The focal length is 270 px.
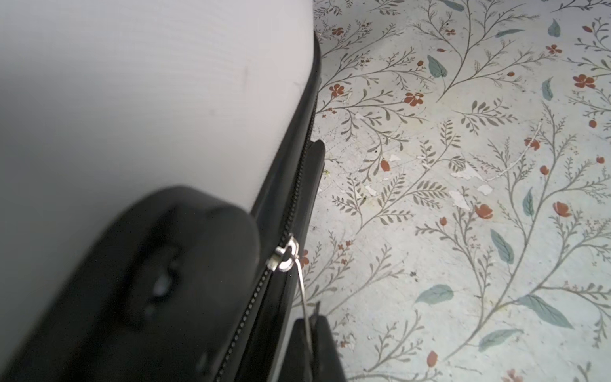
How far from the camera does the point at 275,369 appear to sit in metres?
0.122

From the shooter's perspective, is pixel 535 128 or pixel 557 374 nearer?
pixel 557 374

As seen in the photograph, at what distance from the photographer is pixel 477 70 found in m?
0.265

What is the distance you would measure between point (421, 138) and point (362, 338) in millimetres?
160

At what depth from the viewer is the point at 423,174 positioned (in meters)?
0.219

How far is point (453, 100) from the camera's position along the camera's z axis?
0.822 ft

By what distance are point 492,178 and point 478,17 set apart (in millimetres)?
208

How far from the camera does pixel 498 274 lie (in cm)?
18.3

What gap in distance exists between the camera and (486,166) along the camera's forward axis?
218 mm

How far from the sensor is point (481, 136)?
9.08 inches

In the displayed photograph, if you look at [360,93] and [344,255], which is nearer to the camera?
[344,255]

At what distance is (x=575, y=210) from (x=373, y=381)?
0.622 ft

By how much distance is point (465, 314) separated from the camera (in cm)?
17.4

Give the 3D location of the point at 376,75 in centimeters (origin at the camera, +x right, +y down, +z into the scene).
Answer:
(7.4, -11.2, 27.3)

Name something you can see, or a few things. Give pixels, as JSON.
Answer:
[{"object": "slider", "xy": [284, 259]}]

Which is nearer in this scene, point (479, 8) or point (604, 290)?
point (604, 290)

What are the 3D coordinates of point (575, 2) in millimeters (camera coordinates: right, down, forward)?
(318, -207, 299)

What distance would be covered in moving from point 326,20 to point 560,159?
27.3cm
